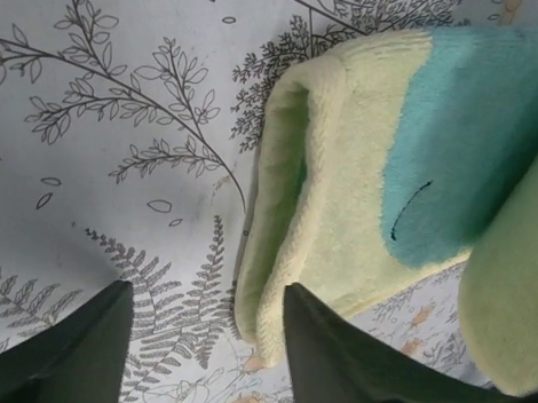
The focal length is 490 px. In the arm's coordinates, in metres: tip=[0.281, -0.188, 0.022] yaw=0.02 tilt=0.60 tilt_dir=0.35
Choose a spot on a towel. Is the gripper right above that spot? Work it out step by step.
Towel: pixel (413, 118)
Spot straight below the gripper: (179, 258)
Error right in the picture: about 0.091 m
Error up in the picture: about 0.029 m
Picture right, in the arm's axes = (cos(yaw), sin(yaw)) = (cos(0.02), sin(0.02)) = (1.000, 0.020)
Picture up, in the arm's axes = (-sin(yaw), cos(yaw)) = (-0.020, 1.000)
Move = error right * picture right + error up * picture up = 0.091 * (1.000, 0.020) + 0.029 * (-0.020, 1.000) = (0.090, 0.031) m
Target = tip + move = (0.281, -0.188) + (0.090, 0.031) = (0.371, -0.157) m
Length of the move = sqrt(0.090^2 + 0.031^2) = 0.095 m
Lined up (within 0.02 m)? 0.095 >= 0.02, so no
